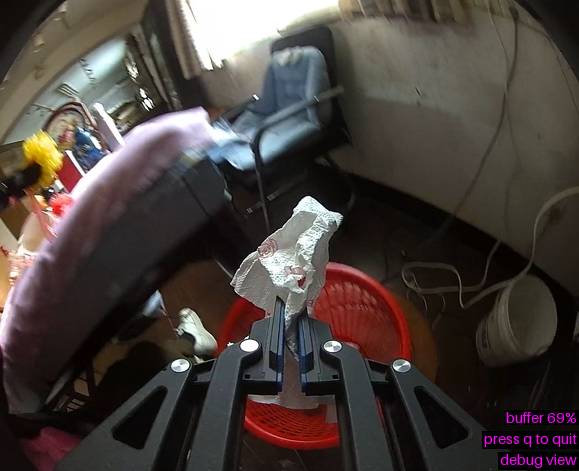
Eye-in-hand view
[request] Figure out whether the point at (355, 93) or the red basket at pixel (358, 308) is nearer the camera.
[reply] The red basket at pixel (358, 308)
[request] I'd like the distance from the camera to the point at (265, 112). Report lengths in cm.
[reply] 93.2 cm
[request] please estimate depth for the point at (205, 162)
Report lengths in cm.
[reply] 22.9 cm
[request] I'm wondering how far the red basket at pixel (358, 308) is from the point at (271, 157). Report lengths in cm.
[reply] 56.4 cm
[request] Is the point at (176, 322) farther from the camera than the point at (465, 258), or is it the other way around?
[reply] The point at (176, 322)
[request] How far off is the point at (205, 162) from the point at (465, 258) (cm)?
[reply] 97.4 cm
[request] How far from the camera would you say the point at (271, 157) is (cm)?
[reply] 66.7 cm
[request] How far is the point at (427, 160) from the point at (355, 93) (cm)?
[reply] 38.7 cm
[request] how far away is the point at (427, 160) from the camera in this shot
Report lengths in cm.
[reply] 69.7 cm
